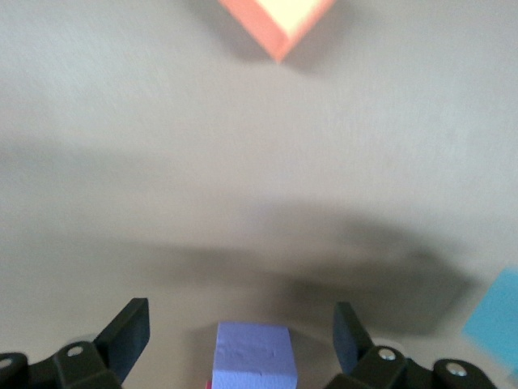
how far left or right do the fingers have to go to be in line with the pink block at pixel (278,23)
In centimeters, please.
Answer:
1.9 cm to the right
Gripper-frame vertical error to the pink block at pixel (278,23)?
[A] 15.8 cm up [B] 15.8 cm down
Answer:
A
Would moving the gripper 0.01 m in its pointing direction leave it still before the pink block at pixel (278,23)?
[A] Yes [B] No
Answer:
A
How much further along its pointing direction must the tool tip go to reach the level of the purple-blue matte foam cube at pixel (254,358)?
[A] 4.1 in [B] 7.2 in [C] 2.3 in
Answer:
C
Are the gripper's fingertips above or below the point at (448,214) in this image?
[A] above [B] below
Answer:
B
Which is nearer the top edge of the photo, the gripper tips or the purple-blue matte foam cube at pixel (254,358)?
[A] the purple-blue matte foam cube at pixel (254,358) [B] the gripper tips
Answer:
B
